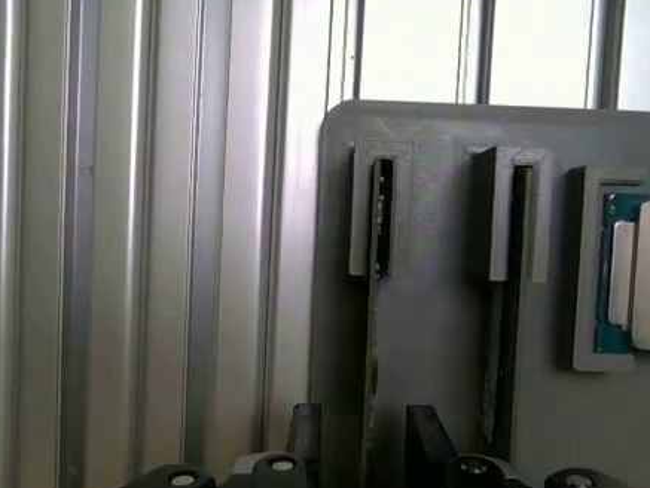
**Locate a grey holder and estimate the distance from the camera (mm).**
(438, 336), 176 mm

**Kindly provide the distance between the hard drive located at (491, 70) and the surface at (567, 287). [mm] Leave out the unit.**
no hard drive in view

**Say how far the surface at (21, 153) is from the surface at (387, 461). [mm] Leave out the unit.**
148

